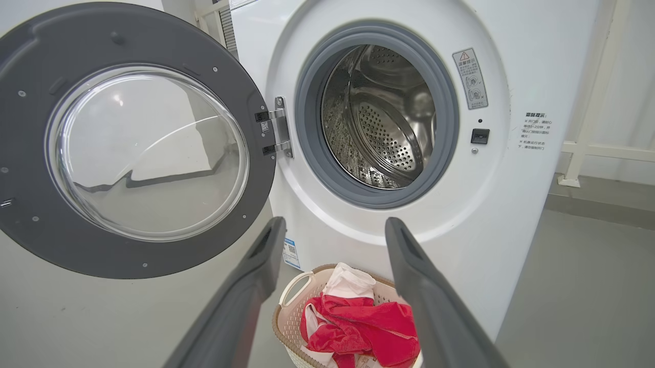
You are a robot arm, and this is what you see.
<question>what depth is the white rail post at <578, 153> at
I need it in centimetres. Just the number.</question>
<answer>96.9</answer>
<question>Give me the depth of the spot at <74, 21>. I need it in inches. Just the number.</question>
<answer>12.6</answer>
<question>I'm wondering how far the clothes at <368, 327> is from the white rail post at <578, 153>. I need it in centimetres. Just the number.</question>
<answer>111.9</answer>
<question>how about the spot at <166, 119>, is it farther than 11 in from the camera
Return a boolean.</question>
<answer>true</answer>
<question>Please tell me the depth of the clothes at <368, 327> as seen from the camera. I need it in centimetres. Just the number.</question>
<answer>52.7</answer>
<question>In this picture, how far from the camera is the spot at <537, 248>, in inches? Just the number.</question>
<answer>31.7</answer>
